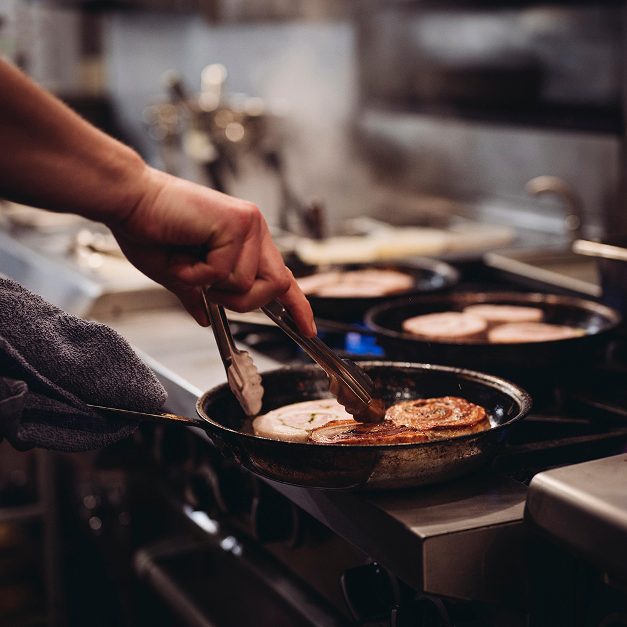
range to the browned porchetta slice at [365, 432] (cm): 100.9
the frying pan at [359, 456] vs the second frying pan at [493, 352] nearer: frying pan
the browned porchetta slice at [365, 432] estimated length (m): 0.091
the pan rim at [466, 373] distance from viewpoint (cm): 111.7
